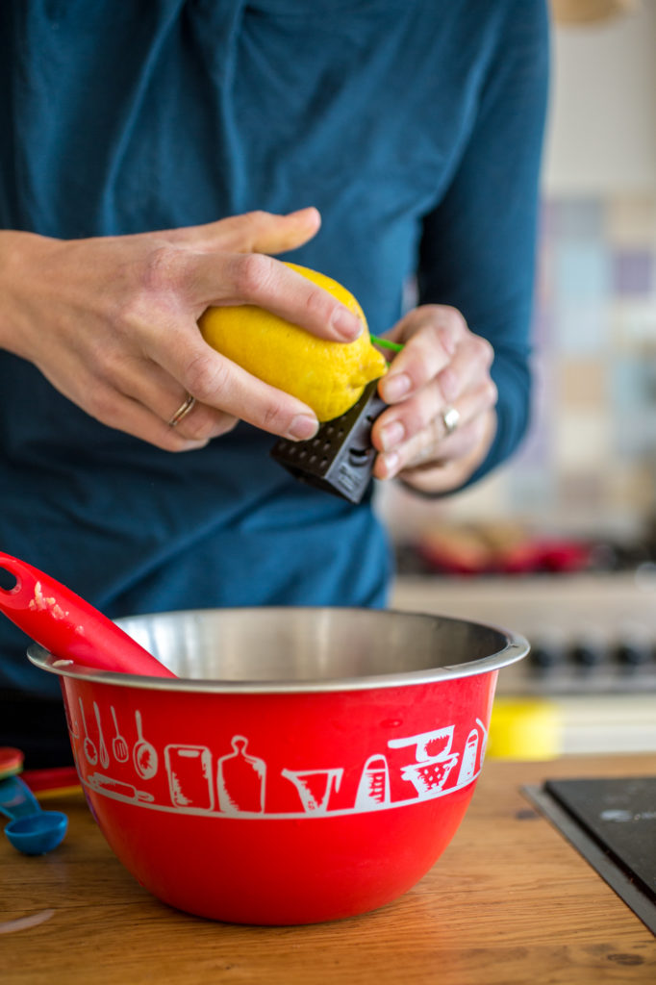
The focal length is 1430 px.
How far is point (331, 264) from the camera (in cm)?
86.1
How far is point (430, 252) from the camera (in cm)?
98.7
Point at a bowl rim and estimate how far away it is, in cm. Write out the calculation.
Location: (294, 685)
Edge pixels: (35, 665), (527, 653)
Span in the image = sqrt((527 - 35)^2 + (665 - 653)^2) = 492 px
Real span: about 20.0 cm
Distance from the camera = focal length * real span / span in the image = 1430 * 20.0 / 492 = 58.1 cm
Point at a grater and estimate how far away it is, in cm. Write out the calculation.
Location: (337, 450)
Edge pixels: (300, 481), (386, 405)
Span in the image = sqrt((386 - 300)^2 + (481 - 405)^2) = 115 px
Real span: about 5.8 cm
Distance from the camera = focal length * real span / span in the image = 1430 * 5.8 / 115 = 72.1 cm
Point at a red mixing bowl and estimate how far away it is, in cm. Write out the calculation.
Location: (285, 753)
Edge pixels: (84, 785), (486, 722)
Span in the image = sqrt((486 - 84)^2 + (785 - 722)^2) = 407 px
Real span: about 17.0 cm
Distance from the camera = focal length * real span / span in the image = 1430 * 17.0 / 407 = 59.7 cm
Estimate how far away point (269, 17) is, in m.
0.855
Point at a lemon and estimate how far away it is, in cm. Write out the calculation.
Location: (297, 352)
Edge pixels: (201, 316), (376, 377)
Span in the image = sqrt((376 - 201)^2 + (377 - 316)^2) = 185 px
Real span: about 8.9 cm
Distance from the camera = focal length * real span / span in the image = 1430 * 8.9 / 185 = 68.8 cm
